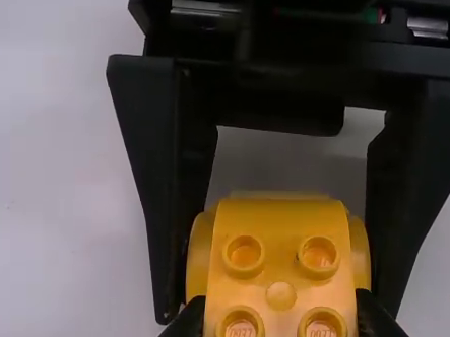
Operator: In the hand cam, gripper up or down to aim squarely at the yellow block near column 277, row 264?
Robot: up
